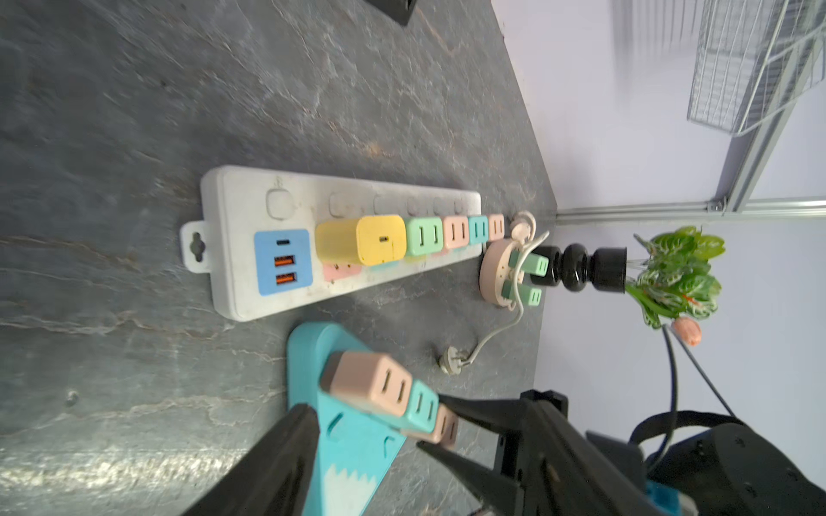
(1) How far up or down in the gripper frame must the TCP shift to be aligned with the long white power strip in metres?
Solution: up by 0.036 meters
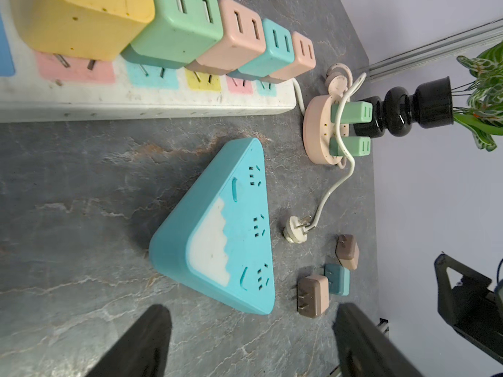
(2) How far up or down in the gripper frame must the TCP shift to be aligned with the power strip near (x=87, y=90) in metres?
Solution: up by 0.068 meters
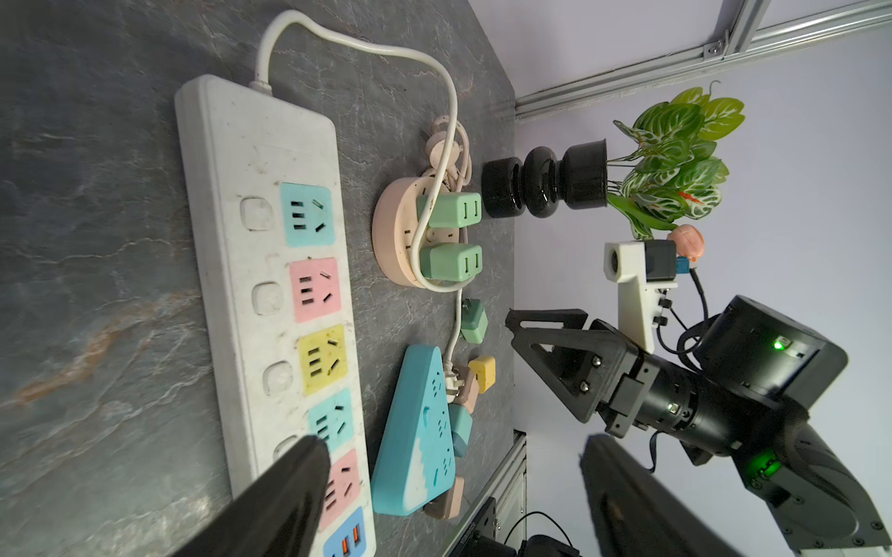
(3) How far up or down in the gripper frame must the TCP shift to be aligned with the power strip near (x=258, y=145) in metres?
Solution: up by 0.071 meters
